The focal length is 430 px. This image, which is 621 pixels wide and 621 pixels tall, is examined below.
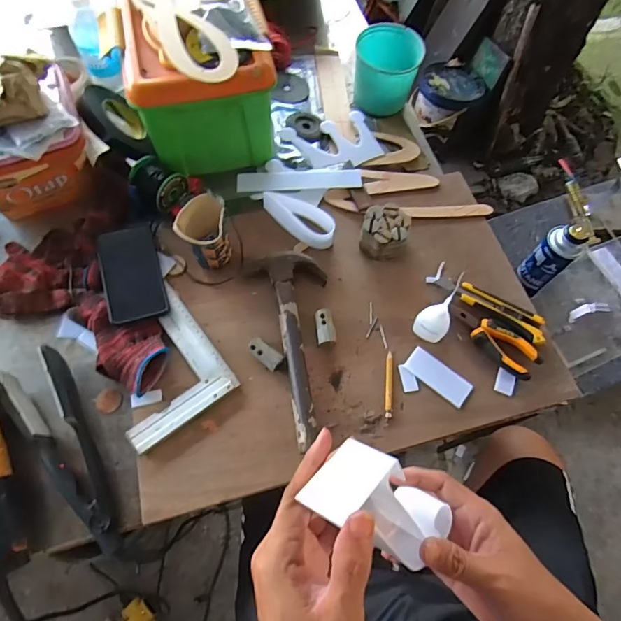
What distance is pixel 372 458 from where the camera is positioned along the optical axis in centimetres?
29.1

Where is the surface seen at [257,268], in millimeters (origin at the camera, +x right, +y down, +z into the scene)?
(-80, -62, 636)

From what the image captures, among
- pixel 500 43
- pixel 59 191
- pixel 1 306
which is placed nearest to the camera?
pixel 1 306

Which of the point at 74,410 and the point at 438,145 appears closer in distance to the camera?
the point at 74,410

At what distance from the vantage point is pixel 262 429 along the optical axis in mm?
561

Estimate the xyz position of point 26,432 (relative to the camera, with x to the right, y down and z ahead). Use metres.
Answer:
(-0.346, 0.149, 0.522)

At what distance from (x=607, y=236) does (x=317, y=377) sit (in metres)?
0.51

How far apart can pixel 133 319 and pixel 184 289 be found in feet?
0.27

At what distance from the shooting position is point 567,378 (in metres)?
0.60

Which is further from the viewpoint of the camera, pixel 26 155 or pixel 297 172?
pixel 297 172

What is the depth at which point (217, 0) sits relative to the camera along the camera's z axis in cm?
61.9

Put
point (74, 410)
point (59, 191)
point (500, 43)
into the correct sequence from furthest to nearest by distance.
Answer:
point (500, 43)
point (59, 191)
point (74, 410)

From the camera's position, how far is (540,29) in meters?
1.31

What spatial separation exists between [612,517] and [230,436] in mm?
1268

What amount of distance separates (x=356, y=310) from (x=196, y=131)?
374 mm

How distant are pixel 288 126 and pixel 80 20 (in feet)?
1.16

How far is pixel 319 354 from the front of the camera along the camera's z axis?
608 millimetres

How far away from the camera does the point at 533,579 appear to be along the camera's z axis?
320mm

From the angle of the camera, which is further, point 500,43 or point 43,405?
point 500,43

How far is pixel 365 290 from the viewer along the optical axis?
0.65 metres

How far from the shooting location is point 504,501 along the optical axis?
1.969 ft

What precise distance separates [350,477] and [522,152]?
5.262 ft

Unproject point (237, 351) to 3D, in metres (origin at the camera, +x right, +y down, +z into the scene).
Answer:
(-0.103, 0.057, 0.600)
